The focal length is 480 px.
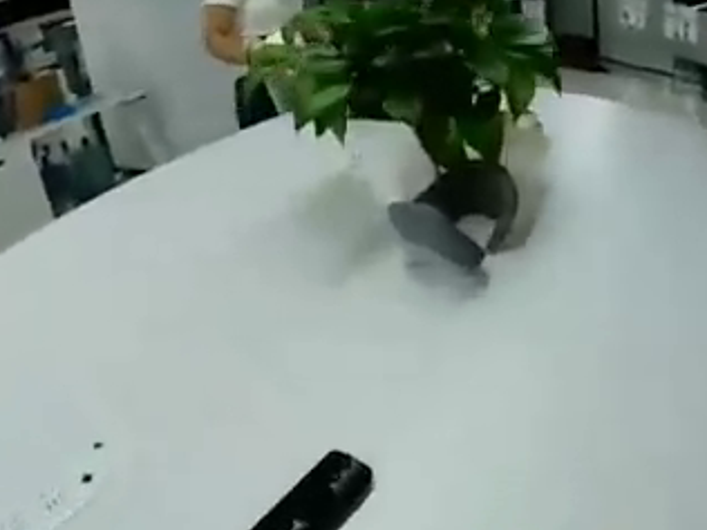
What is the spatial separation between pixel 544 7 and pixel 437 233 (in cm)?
540.0

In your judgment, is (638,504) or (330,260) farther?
(330,260)

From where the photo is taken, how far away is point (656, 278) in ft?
1.532

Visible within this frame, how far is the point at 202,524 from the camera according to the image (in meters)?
0.264

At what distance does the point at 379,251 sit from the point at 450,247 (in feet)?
0.373

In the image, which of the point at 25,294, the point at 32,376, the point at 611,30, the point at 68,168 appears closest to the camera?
the point at 32,376

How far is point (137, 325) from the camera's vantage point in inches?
17.97

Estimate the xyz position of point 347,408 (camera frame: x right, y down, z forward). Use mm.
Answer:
(-2, 109, 350)

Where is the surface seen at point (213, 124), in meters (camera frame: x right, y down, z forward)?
(-0.726, -0.774, 2.397)

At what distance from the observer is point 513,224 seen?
1.923 feet

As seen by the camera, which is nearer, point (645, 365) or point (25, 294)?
point (645, 365)

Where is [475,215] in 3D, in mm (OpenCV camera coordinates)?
(145, -59, 545)

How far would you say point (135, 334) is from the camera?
1.460 feet

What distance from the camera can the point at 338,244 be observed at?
56.8 centimetres

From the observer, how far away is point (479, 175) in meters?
0.543

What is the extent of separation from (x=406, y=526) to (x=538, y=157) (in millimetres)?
707

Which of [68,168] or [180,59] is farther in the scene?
[68,168]

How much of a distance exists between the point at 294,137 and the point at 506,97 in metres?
0.579

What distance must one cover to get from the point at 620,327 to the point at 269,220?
1.509 ft

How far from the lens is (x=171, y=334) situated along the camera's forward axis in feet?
1.447

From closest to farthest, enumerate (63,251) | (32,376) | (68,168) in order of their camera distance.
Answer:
1. (32,376)
2. (63,251)
3. (68,168)

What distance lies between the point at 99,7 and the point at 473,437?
3176mm

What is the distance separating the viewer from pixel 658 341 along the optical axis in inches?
15.07
